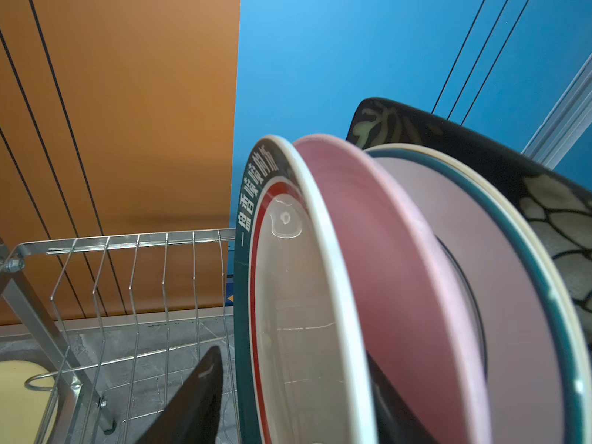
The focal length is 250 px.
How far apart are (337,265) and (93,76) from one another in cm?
36.7

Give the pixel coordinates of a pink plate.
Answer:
(382, 246)

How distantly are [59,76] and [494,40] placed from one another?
23.07 inches

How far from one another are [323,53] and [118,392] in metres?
0.574

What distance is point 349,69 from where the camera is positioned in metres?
0.348

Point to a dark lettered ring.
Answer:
(243, 285)

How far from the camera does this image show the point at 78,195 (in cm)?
35.2

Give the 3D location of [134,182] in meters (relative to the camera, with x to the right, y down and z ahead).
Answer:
(-0.241, -0.056, 0.361)

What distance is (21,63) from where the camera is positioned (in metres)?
0.255

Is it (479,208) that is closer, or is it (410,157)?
(479,208)

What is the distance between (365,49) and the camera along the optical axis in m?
0.338

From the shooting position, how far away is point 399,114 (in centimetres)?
15.9

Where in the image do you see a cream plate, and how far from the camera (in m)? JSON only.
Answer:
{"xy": [539, 292], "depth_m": 0.089}

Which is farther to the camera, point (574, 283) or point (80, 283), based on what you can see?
point (80, 283)

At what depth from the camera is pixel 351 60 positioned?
0.342m

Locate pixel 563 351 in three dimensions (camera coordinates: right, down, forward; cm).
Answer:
(8.5, 3.8, 8.4)

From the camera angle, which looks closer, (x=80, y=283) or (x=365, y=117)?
(x=365, y=117)

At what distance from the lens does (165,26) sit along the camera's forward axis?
0.269 m

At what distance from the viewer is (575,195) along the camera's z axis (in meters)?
0.096

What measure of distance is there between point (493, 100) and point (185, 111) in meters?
0.503
